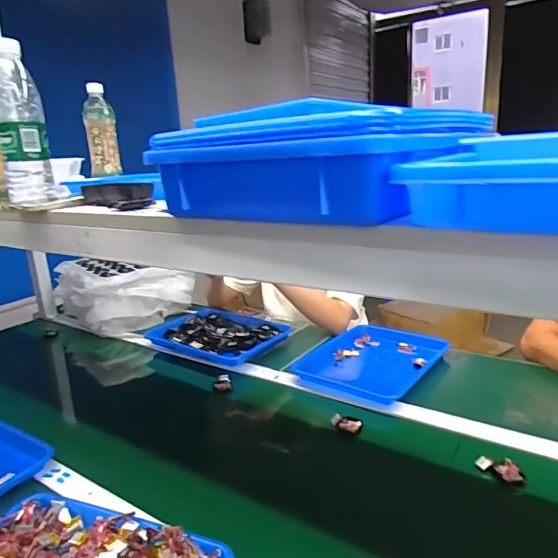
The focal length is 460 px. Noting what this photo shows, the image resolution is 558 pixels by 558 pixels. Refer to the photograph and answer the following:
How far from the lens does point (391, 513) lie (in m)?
0.691

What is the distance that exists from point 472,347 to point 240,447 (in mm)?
1416

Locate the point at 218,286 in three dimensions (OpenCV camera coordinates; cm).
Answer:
(-16.7, 2.1, 124.9)

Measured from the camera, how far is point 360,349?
1054 millimetres

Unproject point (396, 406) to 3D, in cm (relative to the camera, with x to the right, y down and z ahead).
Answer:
(21.5, 23.4, 83.4)

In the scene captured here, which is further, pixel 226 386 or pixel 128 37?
pixel 128 37

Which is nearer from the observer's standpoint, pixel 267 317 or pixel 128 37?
pixel 267 317

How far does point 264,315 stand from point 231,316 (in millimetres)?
118

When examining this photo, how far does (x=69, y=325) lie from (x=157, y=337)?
0.360 m

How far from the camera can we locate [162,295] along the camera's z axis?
128.3cm

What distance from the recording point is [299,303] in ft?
3.603

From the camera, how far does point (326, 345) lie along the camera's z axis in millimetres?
1074

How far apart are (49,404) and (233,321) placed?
0.762 m

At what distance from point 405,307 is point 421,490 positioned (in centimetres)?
171.7

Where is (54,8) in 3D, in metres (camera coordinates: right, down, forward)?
(-0.684, -0.825, 1.388)

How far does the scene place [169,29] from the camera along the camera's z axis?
213.3cm

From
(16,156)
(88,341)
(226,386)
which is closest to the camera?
(16,156)

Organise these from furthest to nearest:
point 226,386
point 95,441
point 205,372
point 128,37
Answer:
point 128,37
point 95,441
point 205,372
point 226,386

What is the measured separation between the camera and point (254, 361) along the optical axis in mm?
1021

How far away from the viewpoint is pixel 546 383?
2.986 feet

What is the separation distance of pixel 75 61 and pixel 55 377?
40.37 inches

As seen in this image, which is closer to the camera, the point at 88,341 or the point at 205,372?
the point at 205,372

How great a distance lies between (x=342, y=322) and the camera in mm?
1129
